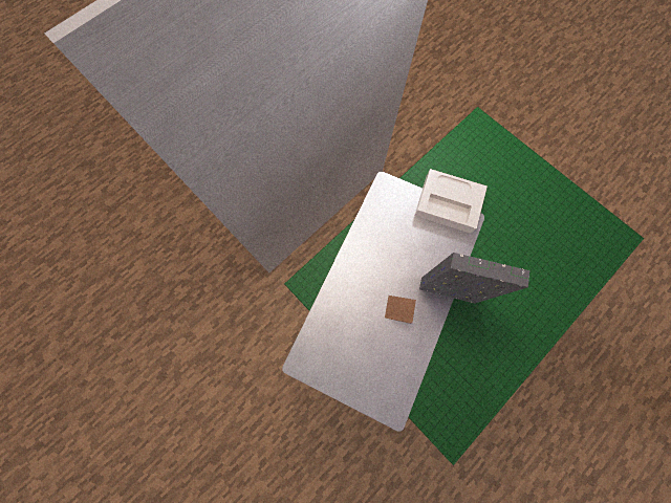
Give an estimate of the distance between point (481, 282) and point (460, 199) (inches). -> 12
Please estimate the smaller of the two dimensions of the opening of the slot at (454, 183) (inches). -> 1
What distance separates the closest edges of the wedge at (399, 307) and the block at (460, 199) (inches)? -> 9
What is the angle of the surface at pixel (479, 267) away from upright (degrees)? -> 90
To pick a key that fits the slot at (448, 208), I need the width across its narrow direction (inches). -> 2
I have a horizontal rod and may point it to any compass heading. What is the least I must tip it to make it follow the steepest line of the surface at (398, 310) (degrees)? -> 17
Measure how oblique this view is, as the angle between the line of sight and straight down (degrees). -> 15
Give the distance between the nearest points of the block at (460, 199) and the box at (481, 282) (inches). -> 6
